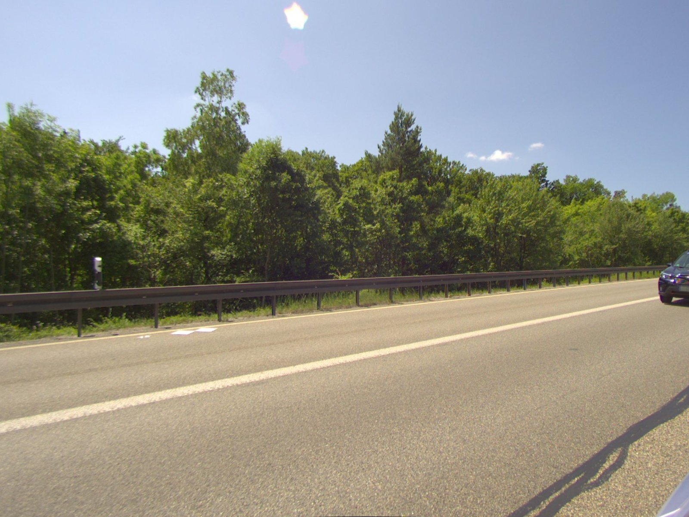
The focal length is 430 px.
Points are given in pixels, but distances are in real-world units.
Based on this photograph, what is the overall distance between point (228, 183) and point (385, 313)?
1180cm

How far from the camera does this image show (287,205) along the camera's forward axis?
18.3 meters

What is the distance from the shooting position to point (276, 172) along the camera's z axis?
1899cm

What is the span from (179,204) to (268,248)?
4474 mm

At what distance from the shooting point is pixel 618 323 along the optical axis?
9020 mm

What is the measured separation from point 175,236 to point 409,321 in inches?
432

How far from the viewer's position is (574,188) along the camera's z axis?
2674 inches

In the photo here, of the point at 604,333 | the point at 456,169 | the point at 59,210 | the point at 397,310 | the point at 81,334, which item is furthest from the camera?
the point at 456,169

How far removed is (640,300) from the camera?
13.3m

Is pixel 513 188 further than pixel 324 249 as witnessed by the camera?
Yes

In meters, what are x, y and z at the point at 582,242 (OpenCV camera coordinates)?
(21.82, -1.38, 37.98)

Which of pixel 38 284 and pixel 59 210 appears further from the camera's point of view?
pixel 38 284

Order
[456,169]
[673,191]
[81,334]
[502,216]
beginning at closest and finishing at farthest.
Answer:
1. [81,334]
2. [502,216]
3. [456,169]
4. [673,191]

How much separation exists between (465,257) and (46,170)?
2439 cm

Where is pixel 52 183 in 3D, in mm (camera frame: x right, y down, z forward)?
(-9014, -2226, 13698)

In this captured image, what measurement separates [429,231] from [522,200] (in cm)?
660

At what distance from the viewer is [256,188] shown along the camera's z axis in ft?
64.7

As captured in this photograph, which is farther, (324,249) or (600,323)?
(324,249)

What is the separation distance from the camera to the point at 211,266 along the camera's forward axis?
21.0 meters

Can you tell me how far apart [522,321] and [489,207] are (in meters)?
19.1

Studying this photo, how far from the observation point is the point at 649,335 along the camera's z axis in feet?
24.9

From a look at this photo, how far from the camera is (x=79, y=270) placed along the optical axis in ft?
56.5

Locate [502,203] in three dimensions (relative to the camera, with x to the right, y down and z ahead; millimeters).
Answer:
(10207, -3401, 27010)
